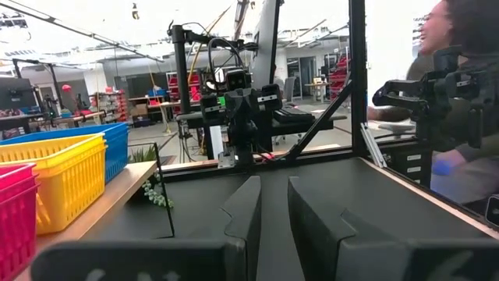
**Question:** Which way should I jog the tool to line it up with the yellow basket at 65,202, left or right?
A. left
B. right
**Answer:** A

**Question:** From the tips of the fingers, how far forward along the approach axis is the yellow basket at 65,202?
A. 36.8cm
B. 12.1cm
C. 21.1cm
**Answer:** B

